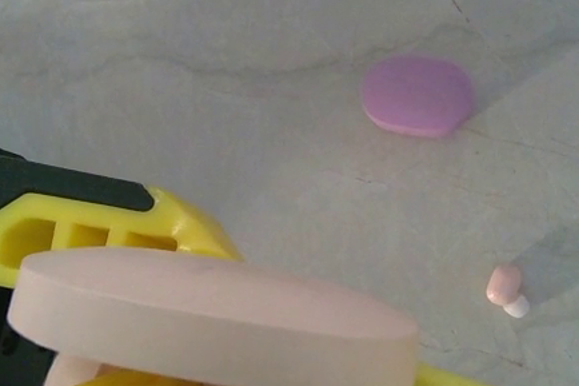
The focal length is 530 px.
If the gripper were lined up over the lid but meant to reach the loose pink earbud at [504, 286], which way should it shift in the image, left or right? right
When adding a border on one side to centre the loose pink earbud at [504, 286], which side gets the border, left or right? right
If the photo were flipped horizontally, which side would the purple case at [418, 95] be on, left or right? left
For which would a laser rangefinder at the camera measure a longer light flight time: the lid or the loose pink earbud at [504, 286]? the loose pink earbud
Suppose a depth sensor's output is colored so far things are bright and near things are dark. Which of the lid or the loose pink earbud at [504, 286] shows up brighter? the loose pink earbud
